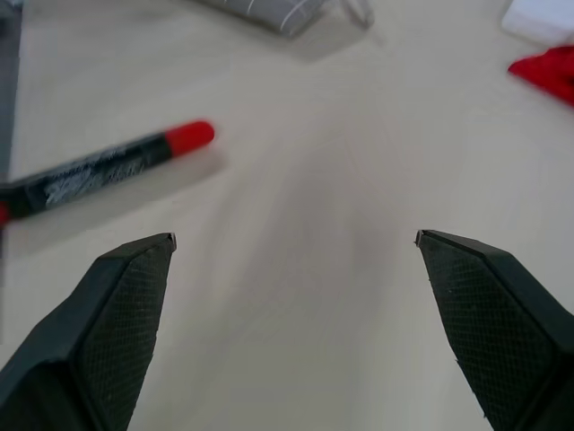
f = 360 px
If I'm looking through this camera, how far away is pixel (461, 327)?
3.1 inches

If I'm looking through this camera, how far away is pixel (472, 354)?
2.9 inches

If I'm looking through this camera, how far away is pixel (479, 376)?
2.9 inches

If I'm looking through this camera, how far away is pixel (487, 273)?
2.8 inches

